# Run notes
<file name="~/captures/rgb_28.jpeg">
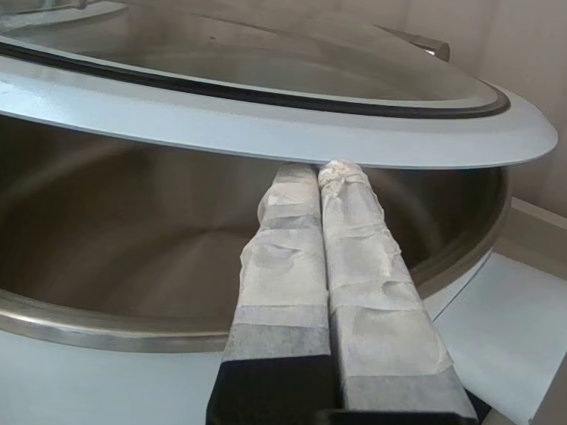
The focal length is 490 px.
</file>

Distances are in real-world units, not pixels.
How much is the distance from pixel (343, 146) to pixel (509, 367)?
116 mm
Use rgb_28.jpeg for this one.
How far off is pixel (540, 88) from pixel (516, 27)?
49 mm
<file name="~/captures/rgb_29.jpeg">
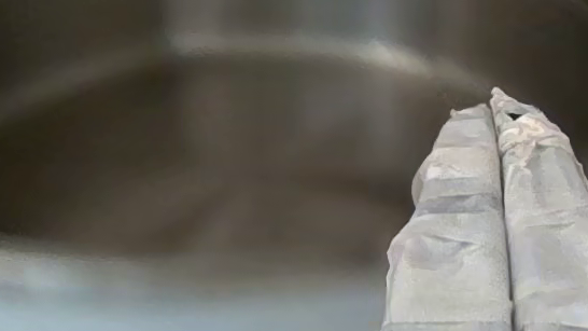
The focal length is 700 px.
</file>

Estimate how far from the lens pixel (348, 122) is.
390 mm
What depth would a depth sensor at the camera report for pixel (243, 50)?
434 mm
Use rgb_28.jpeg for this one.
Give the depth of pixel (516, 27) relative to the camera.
355 mm
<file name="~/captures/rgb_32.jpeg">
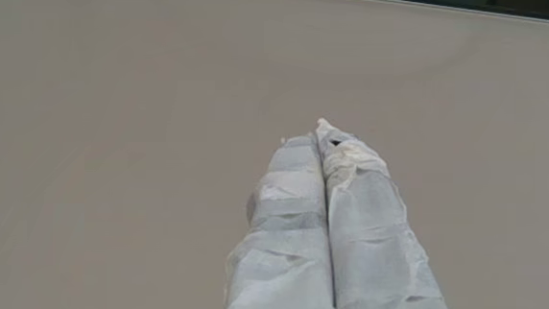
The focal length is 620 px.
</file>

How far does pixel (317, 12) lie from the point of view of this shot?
364 mm
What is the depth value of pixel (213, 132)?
304 mm
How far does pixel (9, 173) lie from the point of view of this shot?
282 mm
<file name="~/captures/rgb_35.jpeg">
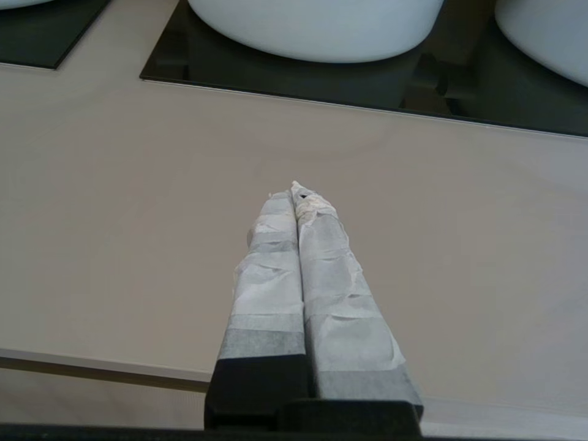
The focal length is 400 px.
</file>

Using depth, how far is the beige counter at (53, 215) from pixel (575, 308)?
363 mm
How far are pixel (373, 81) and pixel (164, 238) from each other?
263 mm
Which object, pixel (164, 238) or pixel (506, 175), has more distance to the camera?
pixel (506, 175)
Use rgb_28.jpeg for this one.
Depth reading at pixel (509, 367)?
183 mm
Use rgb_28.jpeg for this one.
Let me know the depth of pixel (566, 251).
368 mm
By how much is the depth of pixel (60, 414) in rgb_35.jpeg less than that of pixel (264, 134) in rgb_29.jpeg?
197 mm
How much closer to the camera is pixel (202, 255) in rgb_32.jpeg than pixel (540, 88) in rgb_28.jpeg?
97 mm
